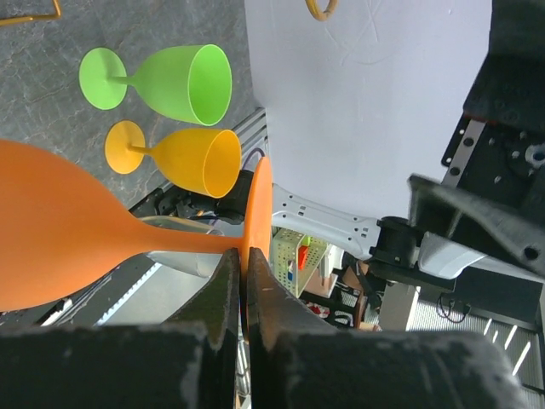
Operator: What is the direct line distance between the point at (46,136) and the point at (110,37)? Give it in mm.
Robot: 153 millimetres
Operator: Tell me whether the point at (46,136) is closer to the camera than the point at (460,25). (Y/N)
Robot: Y
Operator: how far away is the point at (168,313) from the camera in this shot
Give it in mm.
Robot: 680 millimetres
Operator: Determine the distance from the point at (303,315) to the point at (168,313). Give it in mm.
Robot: 660 millimetres
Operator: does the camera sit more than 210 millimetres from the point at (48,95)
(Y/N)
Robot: Y
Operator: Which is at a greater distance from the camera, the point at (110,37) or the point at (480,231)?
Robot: the point at (110,37)
